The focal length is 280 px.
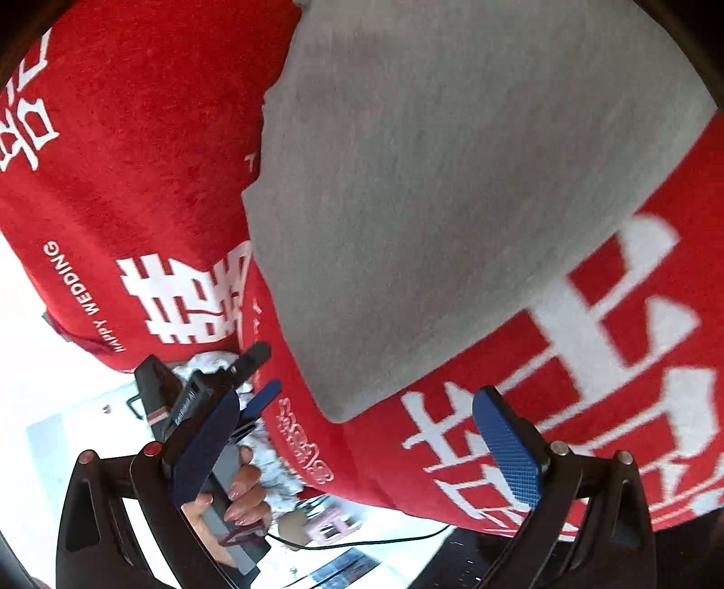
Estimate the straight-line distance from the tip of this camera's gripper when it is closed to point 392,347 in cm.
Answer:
3.4

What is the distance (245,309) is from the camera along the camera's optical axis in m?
0.567

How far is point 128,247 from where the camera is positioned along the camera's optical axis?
0.339 metres

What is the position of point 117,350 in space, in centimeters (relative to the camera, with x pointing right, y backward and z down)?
(-66.1, -56.3, 11.7)

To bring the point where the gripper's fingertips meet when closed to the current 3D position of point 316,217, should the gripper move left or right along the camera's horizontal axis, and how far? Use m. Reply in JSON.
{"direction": "left", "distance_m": 0.028}

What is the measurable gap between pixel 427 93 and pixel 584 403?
13.9cm

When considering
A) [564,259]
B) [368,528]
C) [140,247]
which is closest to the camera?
[564,259]

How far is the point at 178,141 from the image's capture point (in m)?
0.219

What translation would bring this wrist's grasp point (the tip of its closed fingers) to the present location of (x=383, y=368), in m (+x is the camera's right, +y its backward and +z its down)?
(0.015, -0.038, 0.000)

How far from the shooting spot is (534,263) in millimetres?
80

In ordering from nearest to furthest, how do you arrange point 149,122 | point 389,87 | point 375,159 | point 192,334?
point 389,87 < point 375,159 < point 149,122 < point 192,334

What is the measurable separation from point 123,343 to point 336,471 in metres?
0.626

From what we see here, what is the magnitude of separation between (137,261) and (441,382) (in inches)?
19.48

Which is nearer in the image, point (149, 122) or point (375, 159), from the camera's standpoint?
point (375, 159)

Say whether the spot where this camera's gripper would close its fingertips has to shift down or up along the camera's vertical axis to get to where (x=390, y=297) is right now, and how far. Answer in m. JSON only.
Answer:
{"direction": "up", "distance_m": 0.042}

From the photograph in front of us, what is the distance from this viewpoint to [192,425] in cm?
8.0

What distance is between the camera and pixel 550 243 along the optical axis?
0.237 ft

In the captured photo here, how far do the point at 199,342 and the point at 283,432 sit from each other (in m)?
0.341

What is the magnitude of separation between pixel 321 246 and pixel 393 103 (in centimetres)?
10.3

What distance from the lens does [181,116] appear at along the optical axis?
0.196 metres

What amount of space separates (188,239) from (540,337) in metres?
0.427

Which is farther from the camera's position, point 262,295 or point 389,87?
point 262,295

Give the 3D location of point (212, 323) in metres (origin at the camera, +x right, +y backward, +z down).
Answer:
(-0.344, -0.612, 0.037)

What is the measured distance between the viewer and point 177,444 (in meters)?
0.069

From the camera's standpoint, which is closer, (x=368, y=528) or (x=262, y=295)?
(x=262, y=295)

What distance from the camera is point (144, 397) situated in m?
0.199

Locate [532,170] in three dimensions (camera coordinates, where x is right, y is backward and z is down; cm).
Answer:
(5.6, -6.9, -4.4)
